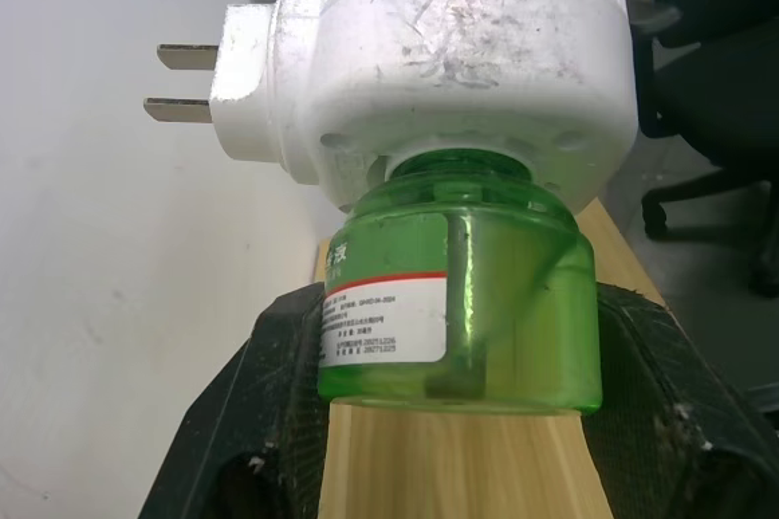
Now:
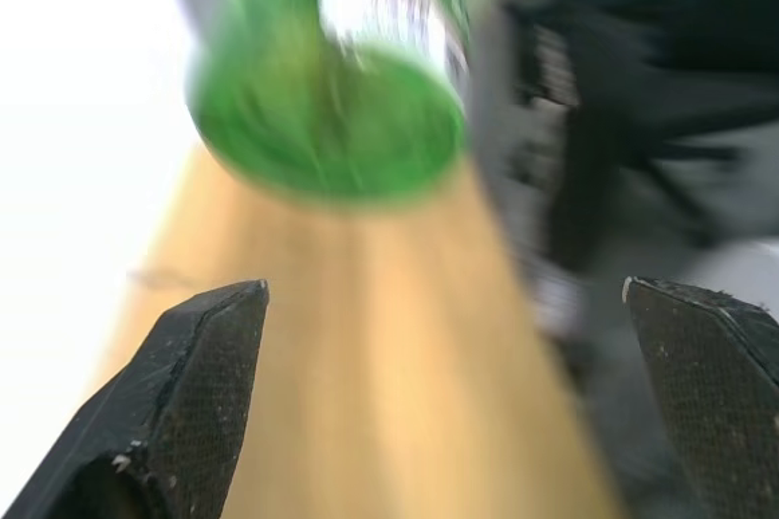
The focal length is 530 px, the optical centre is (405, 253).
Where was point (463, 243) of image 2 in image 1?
hidden
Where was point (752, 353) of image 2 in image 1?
on the gripper
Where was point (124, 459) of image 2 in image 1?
on the gripper
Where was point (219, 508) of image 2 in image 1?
on the gripper
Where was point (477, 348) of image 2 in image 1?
hidden
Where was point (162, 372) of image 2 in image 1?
on the gripper
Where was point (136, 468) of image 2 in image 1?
on the gripper
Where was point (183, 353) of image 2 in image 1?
on the gripper
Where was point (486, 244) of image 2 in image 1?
hidden
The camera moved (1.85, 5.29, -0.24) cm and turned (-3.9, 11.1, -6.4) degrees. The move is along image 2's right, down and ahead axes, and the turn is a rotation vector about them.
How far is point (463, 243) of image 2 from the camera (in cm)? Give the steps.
Match in image 1: hidden, so can't triangulate
Depth by eye ≈ 40.3 cm
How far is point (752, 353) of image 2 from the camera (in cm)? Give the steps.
Match in image 1: it moves with the camera, so can't triangulate
Depth by eye ≈ 6.8 cm
